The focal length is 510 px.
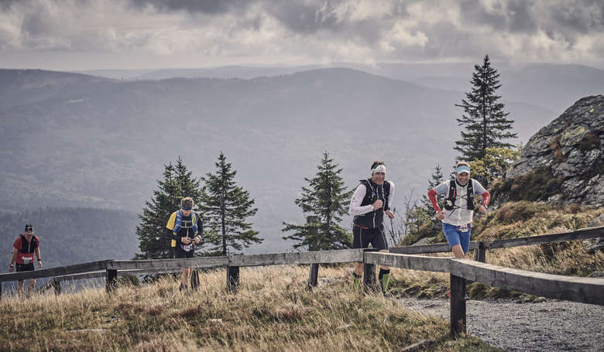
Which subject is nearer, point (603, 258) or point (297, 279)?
point (603, 258)

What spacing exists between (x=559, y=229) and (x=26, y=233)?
46.9 ft

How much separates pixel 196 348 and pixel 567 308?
5013 millimetres

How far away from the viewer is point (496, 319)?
6.71m

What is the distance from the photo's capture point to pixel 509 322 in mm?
6402

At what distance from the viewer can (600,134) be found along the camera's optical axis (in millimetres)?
16328

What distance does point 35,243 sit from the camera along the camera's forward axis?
14953 mm

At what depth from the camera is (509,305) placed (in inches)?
322

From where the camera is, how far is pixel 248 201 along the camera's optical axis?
44375mm

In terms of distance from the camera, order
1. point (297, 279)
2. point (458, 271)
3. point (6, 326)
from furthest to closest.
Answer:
point (297, 279) → point (6, 326) → point (458, 271)

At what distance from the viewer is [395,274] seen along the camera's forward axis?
12.3 m

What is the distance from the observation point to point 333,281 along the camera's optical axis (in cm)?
1172

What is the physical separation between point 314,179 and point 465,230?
29.0 metres

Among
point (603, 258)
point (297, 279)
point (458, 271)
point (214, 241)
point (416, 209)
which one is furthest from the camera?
point (214, 241)

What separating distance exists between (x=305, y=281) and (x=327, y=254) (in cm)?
238

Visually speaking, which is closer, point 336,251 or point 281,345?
point 281,345

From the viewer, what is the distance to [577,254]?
9594 millimetres

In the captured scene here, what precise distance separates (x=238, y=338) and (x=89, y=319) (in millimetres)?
2977

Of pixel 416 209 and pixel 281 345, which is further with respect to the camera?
pixel 416 209

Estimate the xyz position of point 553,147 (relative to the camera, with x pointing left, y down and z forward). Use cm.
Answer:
(-886, -101, 1809)

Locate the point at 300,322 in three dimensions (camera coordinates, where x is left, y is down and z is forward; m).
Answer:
(0.02, 1.81, 6.35)

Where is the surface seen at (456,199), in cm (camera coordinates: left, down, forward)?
(-271, 41, 901)

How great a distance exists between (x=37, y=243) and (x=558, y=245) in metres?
13.5
